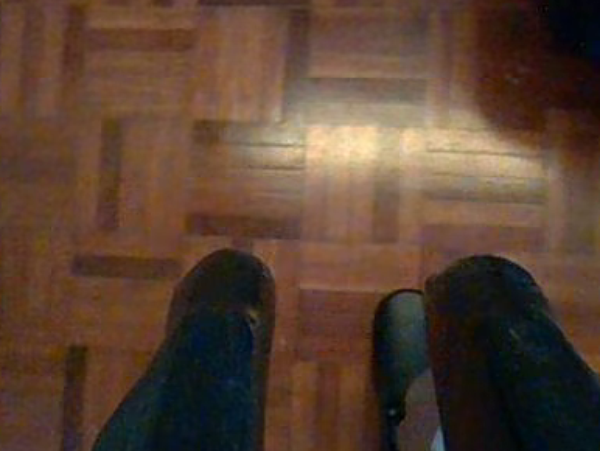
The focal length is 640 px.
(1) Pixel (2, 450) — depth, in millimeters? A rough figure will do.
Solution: about 669 mm
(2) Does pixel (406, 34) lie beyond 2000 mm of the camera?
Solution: no
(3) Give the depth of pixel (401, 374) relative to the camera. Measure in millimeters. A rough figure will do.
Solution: about 584 mm
